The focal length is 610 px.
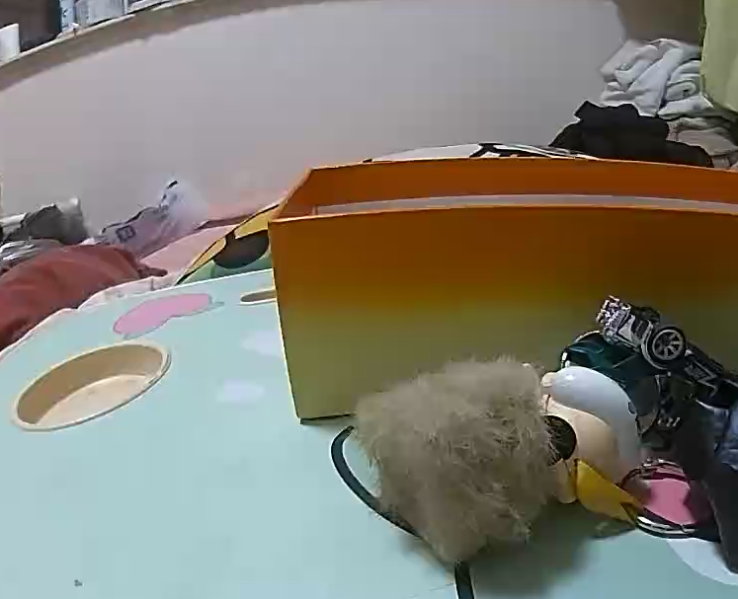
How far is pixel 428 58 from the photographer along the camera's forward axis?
1365 mm

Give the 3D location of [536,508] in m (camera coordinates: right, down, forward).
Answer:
(0.036, 0.044, 0.121)

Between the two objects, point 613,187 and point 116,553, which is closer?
point 116,553

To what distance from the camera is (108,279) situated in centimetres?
92.7

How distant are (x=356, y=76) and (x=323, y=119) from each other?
0.412ft

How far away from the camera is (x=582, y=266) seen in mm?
177

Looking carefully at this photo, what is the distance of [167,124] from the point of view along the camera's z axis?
1.360 m

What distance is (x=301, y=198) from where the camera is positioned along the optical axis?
0.829ft

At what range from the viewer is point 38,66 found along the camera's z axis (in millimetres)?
1259

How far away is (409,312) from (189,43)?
135.6cm

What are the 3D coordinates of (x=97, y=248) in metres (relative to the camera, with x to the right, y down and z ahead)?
(-0.479, -0.113, 1.004)

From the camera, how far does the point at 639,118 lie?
1.205m

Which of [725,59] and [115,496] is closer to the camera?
[115,496]

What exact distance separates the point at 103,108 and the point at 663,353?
146.6 centimetres

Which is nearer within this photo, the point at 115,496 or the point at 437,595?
the point at 437,595

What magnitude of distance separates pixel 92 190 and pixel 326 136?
1.899ft

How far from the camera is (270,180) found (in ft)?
4.699

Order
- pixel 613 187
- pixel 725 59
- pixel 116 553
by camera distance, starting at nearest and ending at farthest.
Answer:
pixel 116 553, pixel 613 187, pixel 725 59

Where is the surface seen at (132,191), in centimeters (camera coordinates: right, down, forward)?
(-57.6, -28.4, 139.9)

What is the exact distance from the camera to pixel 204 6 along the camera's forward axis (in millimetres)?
1279

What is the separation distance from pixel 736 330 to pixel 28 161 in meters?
1.551

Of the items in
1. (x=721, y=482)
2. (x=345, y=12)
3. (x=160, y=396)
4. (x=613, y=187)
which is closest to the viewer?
(x=721, y=482)

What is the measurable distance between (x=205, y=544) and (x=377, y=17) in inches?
54.62
